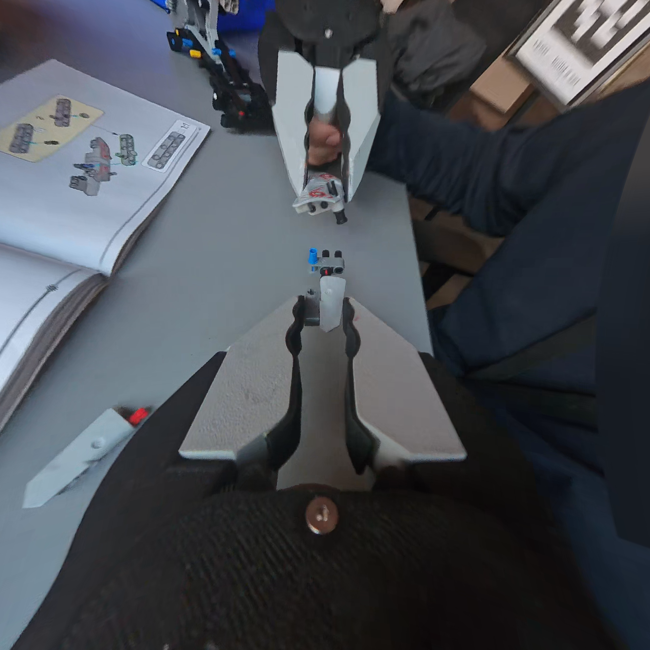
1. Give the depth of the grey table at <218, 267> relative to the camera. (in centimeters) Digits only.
19.1
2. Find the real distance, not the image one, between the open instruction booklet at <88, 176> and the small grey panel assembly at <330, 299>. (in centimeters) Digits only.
18.7
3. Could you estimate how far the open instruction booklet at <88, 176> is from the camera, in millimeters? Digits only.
183
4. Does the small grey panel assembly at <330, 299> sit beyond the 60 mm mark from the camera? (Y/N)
Y
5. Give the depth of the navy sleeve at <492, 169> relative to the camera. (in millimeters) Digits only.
348
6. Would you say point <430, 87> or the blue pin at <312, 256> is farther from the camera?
point <430, 87>
